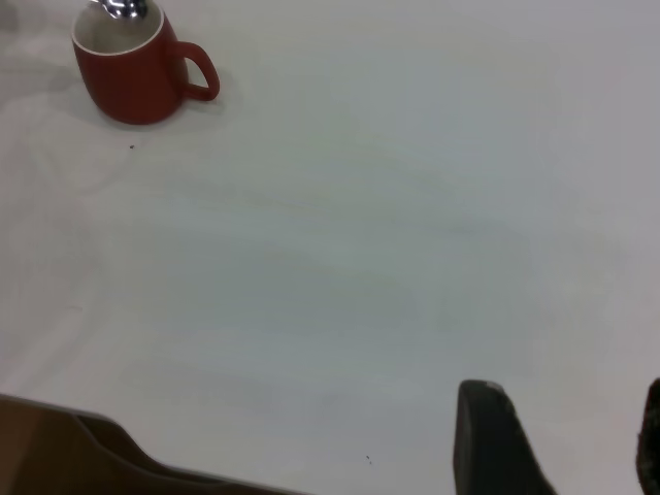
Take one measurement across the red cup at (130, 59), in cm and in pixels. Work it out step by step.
Physical span ~ 9.1 cm
Edges: (83, 79), (177, 41)
Apparent span = sqrt((177 - 83)**2 + (79 - 41)**2) = 101 px
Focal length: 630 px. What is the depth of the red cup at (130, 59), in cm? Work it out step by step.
Depth = focal length * physical span / apparent span = 630 * 9.1 / 101 = 56.8 cm
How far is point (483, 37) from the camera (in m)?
0.641
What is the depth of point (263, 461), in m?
0.445
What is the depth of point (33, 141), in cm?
59.1
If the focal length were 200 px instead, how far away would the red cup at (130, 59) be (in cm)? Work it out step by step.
Depth = focal length * physical span / apparent span = 200 * 9.1 / 101 = 18.0 cm
